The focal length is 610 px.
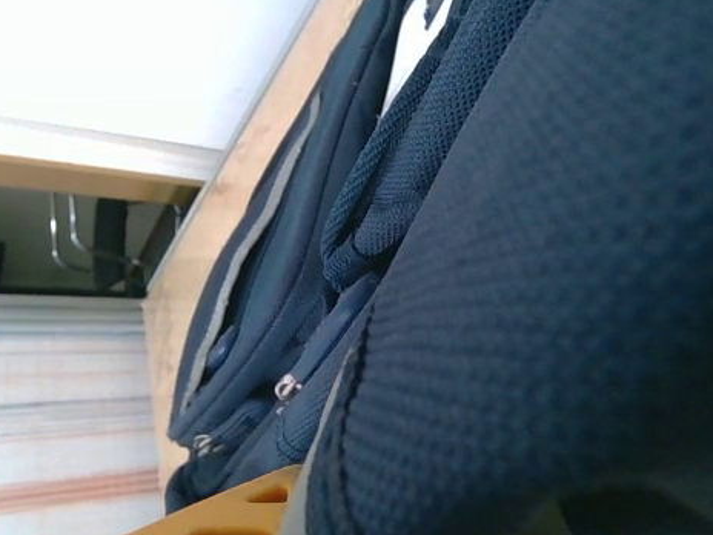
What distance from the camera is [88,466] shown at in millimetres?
764

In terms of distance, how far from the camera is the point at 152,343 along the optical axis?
82.4 centimetres

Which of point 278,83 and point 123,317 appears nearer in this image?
point 278,83

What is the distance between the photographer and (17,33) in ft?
1.664

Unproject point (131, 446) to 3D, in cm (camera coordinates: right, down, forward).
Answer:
(-30.7, 24.4, 80.4)

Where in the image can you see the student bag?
(572, 248)

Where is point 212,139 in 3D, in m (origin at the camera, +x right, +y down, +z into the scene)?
(-0.172, -0.153, 0.716)

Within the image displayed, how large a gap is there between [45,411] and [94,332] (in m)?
0.130

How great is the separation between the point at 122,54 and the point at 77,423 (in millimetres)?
490

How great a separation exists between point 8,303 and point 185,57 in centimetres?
45.7

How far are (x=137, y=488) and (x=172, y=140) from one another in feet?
1.497

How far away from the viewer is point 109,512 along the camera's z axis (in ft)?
2.467

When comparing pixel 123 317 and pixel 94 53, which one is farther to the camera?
pixel 123 317

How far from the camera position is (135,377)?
85.2 cm

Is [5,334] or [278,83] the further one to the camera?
[5,334]

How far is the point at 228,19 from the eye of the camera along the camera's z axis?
0.561 meters

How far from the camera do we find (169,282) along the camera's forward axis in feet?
2.540

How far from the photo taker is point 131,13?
0.524 metres
